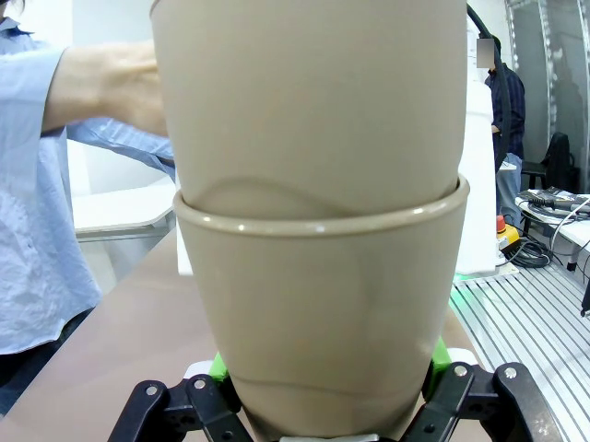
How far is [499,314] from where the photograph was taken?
0.614 m

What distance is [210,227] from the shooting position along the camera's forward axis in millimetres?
63

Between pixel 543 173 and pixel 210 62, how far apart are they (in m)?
2.832

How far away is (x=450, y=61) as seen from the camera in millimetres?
52

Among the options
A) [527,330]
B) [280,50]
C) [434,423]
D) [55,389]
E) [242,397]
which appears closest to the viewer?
[280,50]

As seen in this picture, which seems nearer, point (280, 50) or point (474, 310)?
point (280, 50)

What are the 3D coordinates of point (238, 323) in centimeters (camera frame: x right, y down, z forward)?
(-1.3, 2.2, 7.3)

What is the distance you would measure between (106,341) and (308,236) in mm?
511

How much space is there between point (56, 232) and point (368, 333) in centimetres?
57.2

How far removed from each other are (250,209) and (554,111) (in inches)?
139.59

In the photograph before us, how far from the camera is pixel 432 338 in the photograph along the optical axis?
8.2 centimetres

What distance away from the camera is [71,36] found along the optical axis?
139.8 centimetres

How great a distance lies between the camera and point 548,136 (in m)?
2.513

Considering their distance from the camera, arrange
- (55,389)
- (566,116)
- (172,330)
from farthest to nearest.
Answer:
(566,116)
(172,330)
(55,389)

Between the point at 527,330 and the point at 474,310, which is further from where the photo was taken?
the point at 474,310

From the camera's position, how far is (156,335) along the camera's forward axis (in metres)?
0.451

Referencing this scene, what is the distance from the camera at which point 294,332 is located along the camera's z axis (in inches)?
2.71

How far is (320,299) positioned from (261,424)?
0.060 metres

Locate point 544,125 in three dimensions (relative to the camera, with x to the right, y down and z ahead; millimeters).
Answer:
(2439, -993, 2526)

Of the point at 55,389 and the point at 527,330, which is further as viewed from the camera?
the point at 527,330

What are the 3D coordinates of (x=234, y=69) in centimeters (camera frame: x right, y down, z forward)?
(-1.0, -2.6, 5.0)

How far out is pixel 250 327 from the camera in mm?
72
